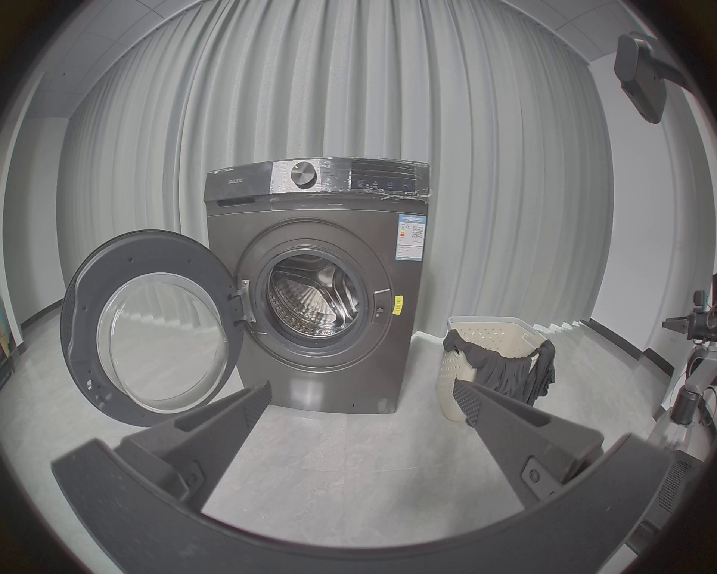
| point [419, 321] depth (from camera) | 119 centimeters |
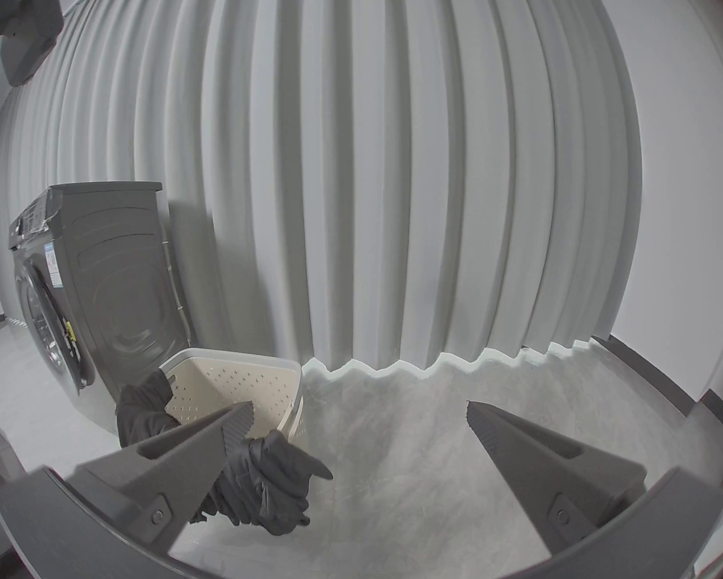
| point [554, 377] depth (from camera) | 86 centimeters |
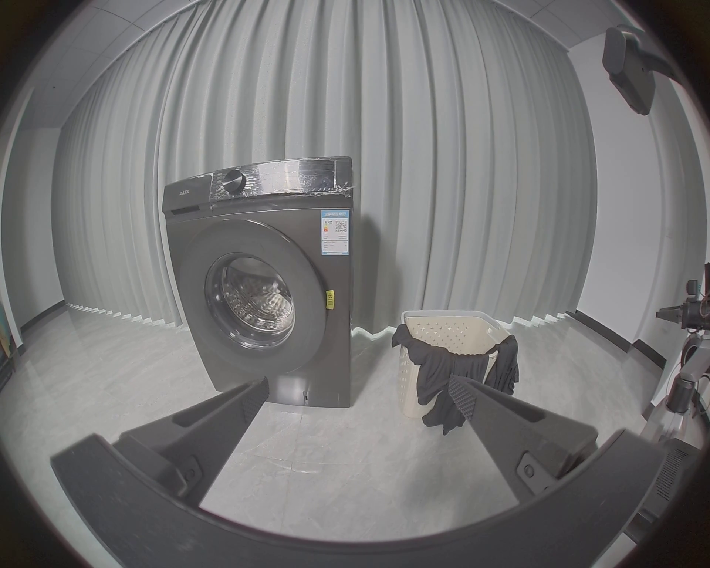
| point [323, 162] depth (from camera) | 41 centimeters |
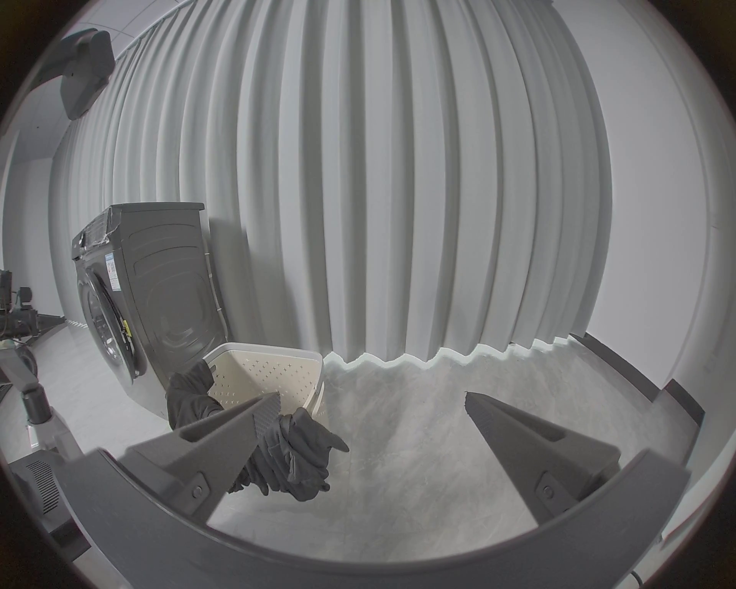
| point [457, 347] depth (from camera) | 102 centimeters |
